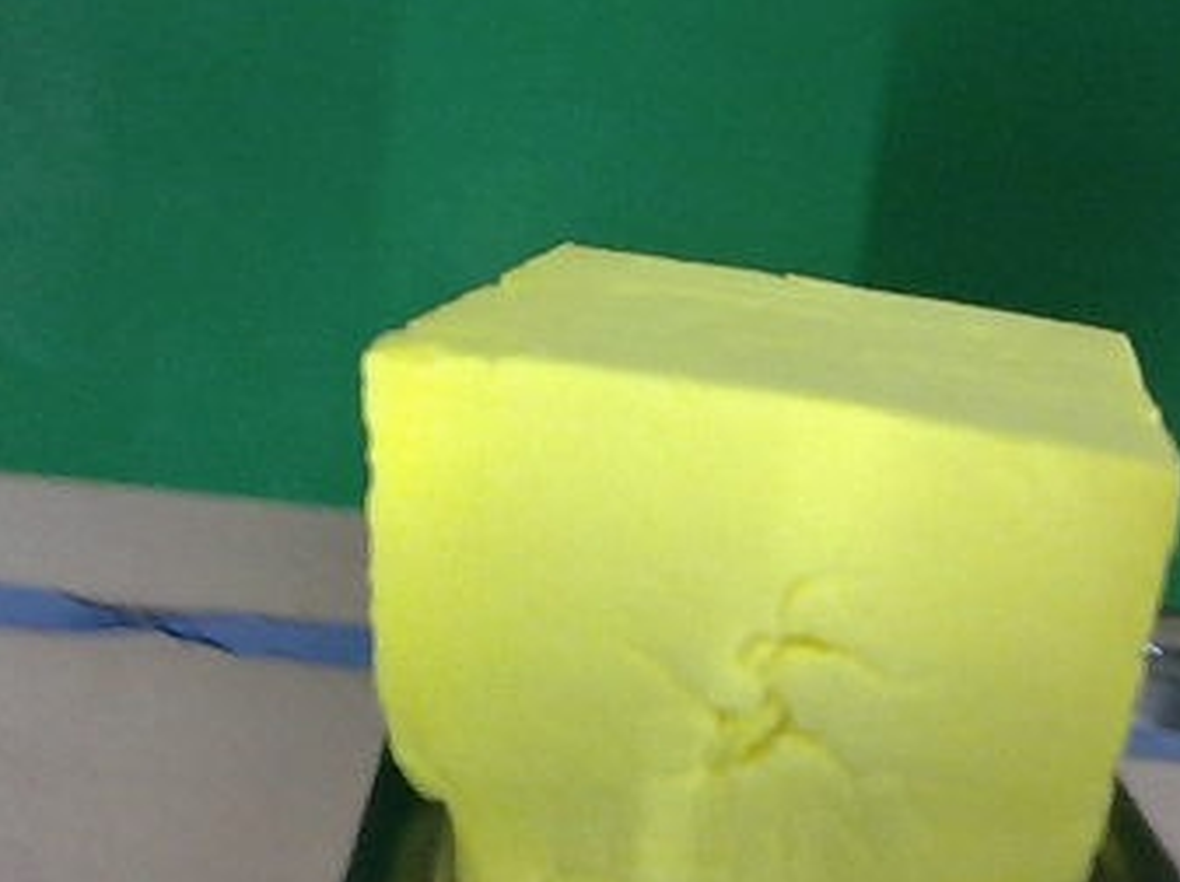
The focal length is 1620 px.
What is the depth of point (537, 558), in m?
0.127
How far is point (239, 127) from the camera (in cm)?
26.3
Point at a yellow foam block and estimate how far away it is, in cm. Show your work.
Location: (768, 575)
Opposite edges: (379, 652), (1139, 652)
Apparent span = 1139 - 379 = 760 px
Physical span ≈ 5.9 cm
Depth = focal length * physical span / apparent span = 1620 * 5.9 / 760 = 12.6 cm
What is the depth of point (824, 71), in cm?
26.6
